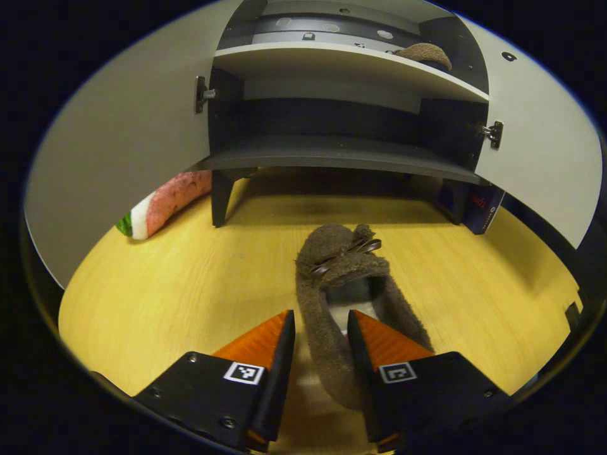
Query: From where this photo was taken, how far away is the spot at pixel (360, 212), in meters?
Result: 0.366 meters
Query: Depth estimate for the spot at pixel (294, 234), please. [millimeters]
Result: 314 millimeters
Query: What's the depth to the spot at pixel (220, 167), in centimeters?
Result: 24.4 centimeters
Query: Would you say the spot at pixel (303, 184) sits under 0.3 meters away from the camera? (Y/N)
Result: N
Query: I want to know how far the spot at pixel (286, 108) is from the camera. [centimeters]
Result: 40.6 centimeters
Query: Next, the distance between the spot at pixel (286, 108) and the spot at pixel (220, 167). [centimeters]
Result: 29.2 centimeters
